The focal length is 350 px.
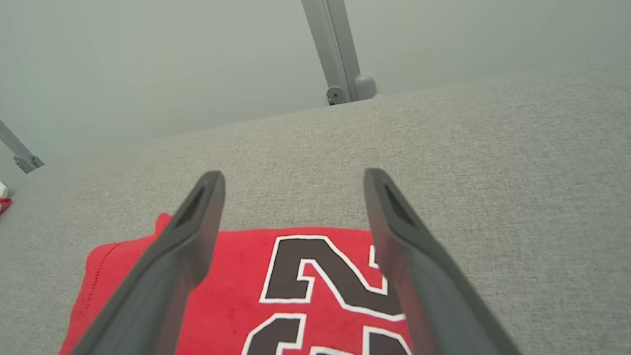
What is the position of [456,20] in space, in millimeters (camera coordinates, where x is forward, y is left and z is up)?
(617, -245, 274)

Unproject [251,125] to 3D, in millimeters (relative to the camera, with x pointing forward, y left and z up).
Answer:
(435, 81, 65)

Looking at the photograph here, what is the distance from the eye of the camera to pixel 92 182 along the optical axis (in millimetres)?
441

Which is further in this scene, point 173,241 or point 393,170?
point 393,170

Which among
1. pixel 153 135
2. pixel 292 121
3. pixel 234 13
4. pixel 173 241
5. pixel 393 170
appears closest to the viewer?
pixel 173 241

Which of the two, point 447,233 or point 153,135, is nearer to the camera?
point 447,233

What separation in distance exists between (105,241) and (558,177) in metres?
0.38

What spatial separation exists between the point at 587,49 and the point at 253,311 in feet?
2.35

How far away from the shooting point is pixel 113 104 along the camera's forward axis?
856 mm

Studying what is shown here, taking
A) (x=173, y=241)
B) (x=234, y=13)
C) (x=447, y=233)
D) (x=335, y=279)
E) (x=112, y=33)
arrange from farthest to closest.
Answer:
(x=112, y=33)
(x=234, y=13)
(x=447, y=233)
(x=335, y=279)
(x=173, y=241)

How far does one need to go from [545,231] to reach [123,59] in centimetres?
84.8

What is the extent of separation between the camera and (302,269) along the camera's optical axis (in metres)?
0.20

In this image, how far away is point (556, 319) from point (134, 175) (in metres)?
0.42

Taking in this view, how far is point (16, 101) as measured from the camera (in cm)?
90.1

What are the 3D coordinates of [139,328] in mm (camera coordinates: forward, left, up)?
(61, 31, -27)

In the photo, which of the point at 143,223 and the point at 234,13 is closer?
the point at 143,223

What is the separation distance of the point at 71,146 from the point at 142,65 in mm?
445

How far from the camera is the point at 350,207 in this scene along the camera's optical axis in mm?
272

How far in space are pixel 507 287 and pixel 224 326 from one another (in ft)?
0.50

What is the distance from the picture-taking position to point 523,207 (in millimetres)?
235

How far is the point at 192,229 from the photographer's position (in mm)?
82

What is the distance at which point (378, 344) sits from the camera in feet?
0.55

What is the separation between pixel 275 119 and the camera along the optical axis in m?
0.44
